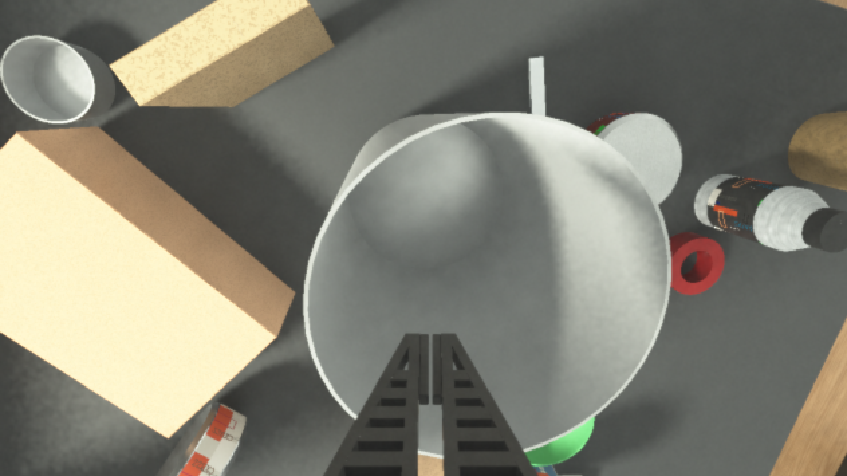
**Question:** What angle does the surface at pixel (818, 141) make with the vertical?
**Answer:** 5°

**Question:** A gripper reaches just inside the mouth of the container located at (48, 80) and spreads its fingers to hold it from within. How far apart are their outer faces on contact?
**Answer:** 2 in

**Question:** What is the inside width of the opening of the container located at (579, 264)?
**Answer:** 5 in

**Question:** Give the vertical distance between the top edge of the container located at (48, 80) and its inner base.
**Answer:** 1 in

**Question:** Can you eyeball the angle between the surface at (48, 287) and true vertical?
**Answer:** 90°

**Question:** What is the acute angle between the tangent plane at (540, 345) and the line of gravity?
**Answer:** 1°

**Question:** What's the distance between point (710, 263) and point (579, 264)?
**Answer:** 9 in

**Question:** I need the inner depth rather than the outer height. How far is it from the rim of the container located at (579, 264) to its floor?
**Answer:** 8 in

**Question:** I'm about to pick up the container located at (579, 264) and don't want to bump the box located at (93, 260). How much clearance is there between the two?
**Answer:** 3 in

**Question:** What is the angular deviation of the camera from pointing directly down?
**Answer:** 19°

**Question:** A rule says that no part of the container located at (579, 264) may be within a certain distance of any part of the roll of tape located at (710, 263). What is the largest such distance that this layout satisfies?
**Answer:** 6 in

